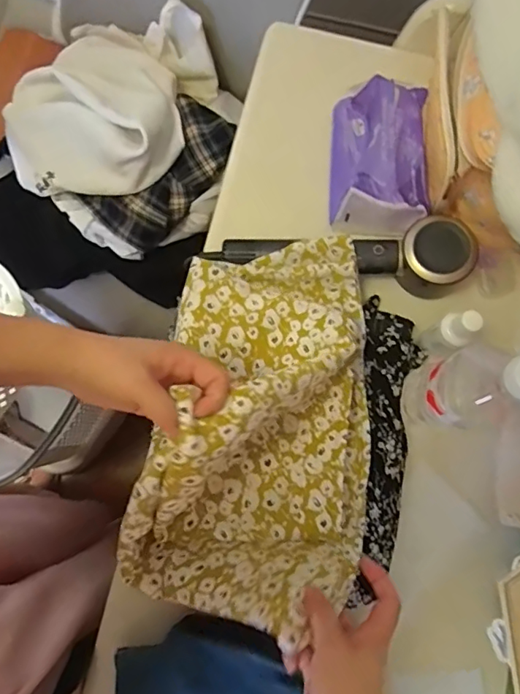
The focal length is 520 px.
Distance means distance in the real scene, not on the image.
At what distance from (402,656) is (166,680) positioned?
220 millimetres

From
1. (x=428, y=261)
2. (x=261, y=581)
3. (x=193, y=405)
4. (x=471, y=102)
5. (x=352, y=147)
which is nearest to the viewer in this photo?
(x=193, y=405)

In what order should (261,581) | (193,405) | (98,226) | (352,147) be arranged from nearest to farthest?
1. (193,405)
2. (261,581)
3. (352,147)
4. (98,226)

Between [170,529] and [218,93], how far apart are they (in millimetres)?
699

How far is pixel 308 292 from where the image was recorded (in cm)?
54.5

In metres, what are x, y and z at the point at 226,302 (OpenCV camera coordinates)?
(-0.033, -0.044, 0.508)

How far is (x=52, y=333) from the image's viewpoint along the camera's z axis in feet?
1.161

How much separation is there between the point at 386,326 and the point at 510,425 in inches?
6.23

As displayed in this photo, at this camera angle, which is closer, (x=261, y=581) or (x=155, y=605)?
(x=261, y=581)

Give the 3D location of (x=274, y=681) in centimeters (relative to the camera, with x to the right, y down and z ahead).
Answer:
(1.3, 29.6, 45.6)

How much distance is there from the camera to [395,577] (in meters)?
0.524

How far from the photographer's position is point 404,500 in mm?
554

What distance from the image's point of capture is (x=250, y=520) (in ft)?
1.551

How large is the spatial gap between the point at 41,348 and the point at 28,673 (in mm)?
264

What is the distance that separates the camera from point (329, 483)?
474 millimetres

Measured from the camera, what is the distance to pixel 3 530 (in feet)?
1.920

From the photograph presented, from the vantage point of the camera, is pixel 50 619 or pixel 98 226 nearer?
pixel 50 619

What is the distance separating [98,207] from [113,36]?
29.0cm

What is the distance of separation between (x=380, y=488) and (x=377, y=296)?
20.9cm

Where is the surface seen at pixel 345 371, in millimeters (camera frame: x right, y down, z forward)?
(82, 24, 498)

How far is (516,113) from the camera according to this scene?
41.8cm

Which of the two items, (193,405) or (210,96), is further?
(210,96)

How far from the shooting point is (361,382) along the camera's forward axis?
0.524m
